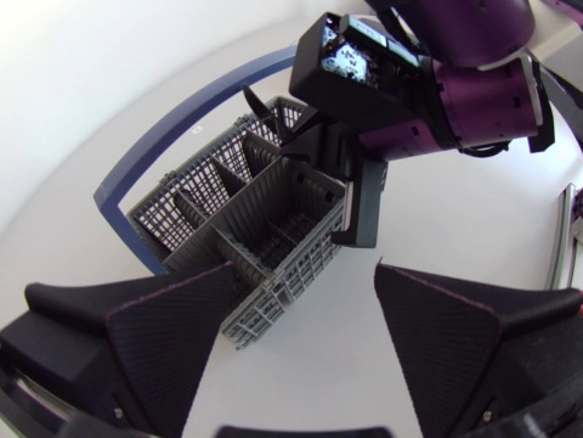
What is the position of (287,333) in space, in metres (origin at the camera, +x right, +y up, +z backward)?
(-0.005, -0.124, -0.279)

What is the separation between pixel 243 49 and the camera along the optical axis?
0.633 m

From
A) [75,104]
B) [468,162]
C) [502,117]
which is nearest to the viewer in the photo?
[502,117]

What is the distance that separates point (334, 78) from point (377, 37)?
0.106 ft

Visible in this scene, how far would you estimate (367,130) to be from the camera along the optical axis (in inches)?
5.90

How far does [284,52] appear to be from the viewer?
0.541ft

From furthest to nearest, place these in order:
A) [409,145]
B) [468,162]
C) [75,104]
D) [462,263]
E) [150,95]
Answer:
1. [150,95]
2. [75,104]
3. [468,162]
4. [462,263]
5. [409,145]

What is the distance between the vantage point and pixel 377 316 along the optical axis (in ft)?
0.911

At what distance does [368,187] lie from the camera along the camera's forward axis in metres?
0.164

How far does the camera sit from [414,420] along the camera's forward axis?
211 millimetres

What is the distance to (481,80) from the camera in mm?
90

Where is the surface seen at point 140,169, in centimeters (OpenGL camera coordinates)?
(-8.3, 2.5, -13.2)

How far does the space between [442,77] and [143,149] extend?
15.9 cm

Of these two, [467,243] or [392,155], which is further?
[467,243]

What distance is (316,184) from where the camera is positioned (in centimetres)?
26.3

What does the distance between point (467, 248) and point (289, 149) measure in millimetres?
258

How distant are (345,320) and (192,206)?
19.6cm

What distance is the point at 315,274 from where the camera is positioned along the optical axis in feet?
0.967

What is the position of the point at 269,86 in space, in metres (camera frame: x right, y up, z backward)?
(-0.048, 0.267, -0.514)

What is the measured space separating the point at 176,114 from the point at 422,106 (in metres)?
0.131

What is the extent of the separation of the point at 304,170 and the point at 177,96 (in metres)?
0.448

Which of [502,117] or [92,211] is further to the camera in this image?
[92,211]
